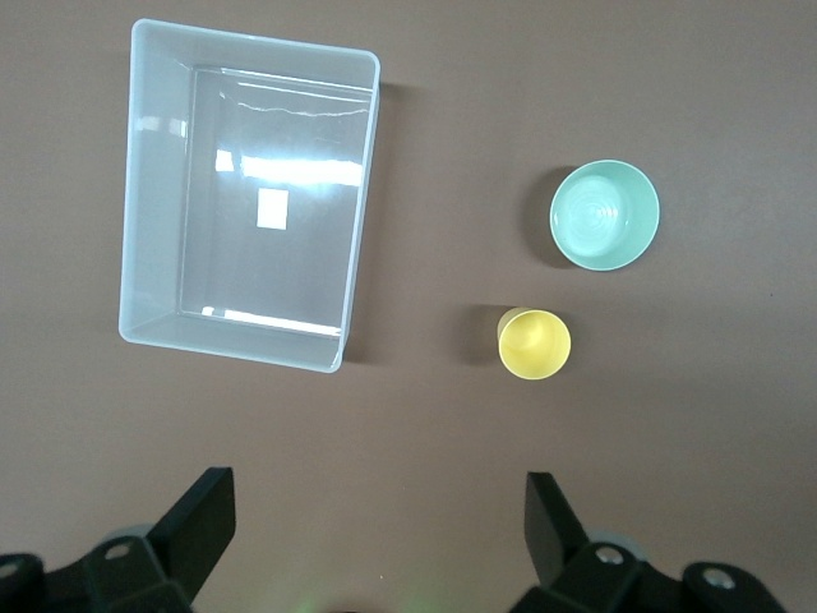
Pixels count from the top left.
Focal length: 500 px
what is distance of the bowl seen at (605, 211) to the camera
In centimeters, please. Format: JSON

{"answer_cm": 58.2}

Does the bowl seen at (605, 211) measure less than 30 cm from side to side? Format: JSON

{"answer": true}

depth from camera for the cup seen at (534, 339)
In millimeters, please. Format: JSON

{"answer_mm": 603}

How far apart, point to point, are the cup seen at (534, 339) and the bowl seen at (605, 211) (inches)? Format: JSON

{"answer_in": 6.8}

